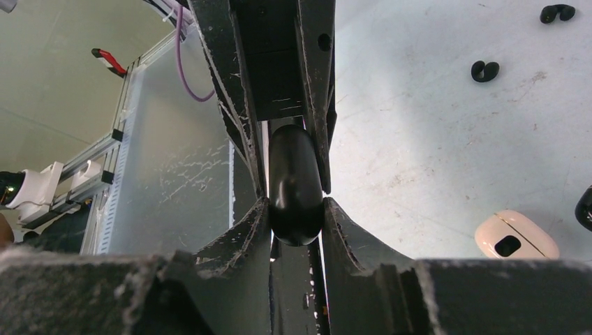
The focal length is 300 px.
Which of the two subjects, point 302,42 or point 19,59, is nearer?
point 302,42

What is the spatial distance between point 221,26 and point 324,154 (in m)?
0.086

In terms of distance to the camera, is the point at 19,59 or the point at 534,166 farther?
the point at 19,59

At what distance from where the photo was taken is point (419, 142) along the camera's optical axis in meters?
0.336

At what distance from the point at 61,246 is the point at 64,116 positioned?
90.0cm

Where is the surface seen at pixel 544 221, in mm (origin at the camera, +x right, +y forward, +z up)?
(207, 251, -45)

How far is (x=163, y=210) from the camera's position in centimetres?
54.8

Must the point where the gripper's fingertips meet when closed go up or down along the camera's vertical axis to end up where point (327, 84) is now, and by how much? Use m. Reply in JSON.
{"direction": "up", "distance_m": 0.063}

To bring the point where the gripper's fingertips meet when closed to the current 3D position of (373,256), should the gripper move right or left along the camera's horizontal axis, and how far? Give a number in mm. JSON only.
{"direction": "right", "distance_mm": 20}

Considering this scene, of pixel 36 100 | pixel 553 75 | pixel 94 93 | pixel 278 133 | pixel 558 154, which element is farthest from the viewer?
pixel 94 93

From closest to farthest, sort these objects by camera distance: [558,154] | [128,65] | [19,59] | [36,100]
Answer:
[558,154] < [128,65] < [19,59] < [36,100]

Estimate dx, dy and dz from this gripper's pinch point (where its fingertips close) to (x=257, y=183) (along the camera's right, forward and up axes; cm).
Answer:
(-2.1, 0.9, 0.9)

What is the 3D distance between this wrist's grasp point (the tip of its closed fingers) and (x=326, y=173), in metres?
0.023

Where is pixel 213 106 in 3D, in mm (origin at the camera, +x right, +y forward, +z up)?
(-165, 587, 120)

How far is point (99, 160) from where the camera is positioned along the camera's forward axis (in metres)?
0.791

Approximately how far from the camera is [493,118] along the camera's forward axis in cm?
30.2

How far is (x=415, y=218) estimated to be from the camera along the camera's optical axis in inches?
12.15

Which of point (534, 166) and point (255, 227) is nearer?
point (255, 227)

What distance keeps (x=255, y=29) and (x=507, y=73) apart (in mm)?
280

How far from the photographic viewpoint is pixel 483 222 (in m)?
0.274

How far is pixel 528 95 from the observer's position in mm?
293

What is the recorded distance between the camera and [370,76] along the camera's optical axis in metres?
0.410

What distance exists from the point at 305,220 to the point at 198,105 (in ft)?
1.836

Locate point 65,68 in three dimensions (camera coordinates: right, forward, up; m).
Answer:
(-1.010, 1.291, 0.434)

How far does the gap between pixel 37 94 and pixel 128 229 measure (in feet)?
3.701

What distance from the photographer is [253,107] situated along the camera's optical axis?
16.5cm

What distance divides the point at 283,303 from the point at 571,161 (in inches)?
12.45
